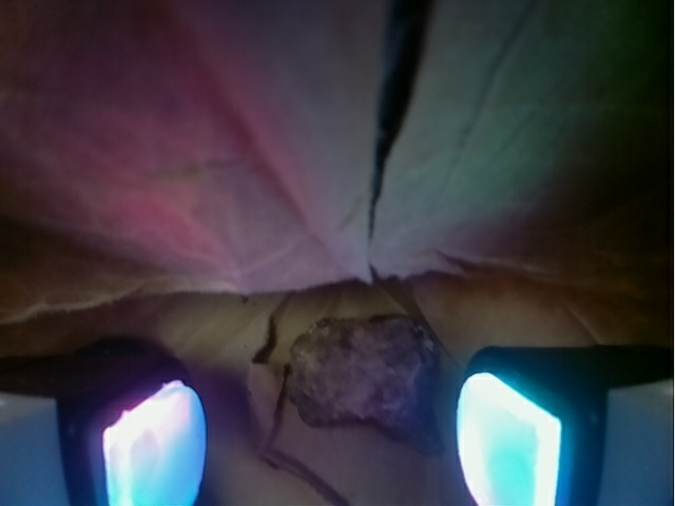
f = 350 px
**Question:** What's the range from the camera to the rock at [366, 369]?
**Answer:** Approx. 2.8 inches

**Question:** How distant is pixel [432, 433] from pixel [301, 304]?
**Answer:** Approx. 2.0 inches

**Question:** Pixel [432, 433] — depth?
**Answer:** Approx. 3.6 inches

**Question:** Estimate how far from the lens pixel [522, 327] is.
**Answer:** Approx. 3.7 inches

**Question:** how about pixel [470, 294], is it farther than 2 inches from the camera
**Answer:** Yes

